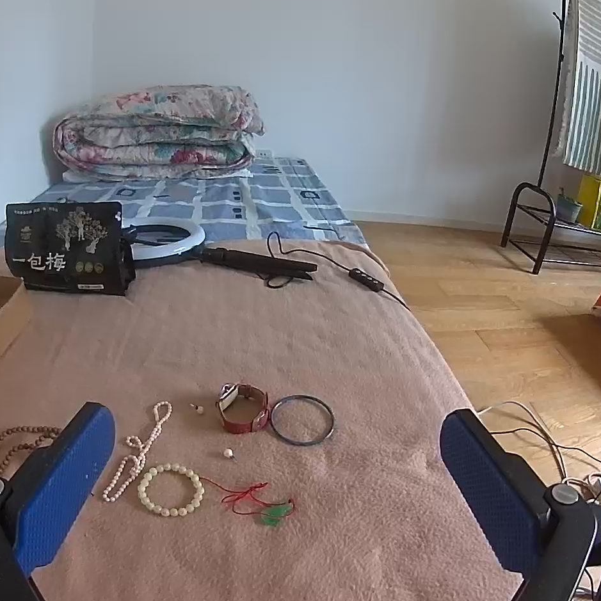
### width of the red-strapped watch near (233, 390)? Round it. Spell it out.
two inches

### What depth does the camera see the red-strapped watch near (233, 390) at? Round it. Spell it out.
seventeen inches

